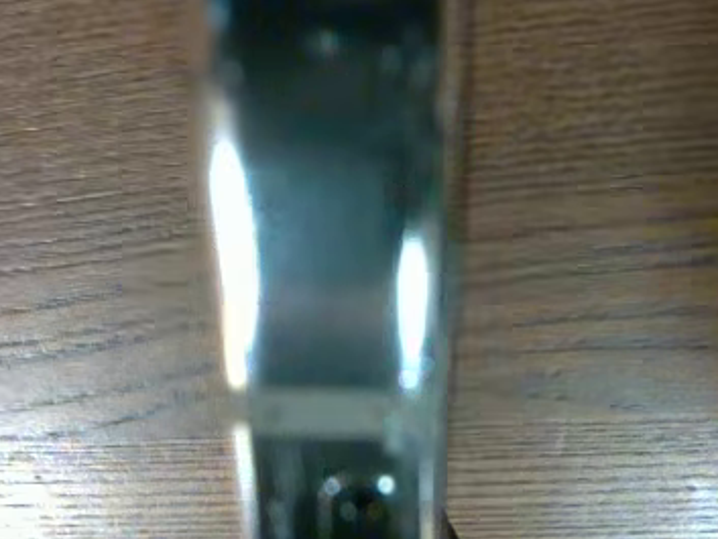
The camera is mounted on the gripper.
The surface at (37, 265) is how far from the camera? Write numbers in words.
Twelve centimetres.
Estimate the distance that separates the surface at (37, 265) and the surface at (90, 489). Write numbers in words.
Five centimetres.
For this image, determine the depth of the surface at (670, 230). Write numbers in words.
Eleven centimetres.
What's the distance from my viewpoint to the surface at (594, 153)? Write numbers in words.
Eleven centimetres.
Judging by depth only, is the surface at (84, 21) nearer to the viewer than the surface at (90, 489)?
Yes.
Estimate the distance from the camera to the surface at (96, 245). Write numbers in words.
Twelve centimetres.
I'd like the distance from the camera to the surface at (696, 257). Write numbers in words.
Eleven centimetres.
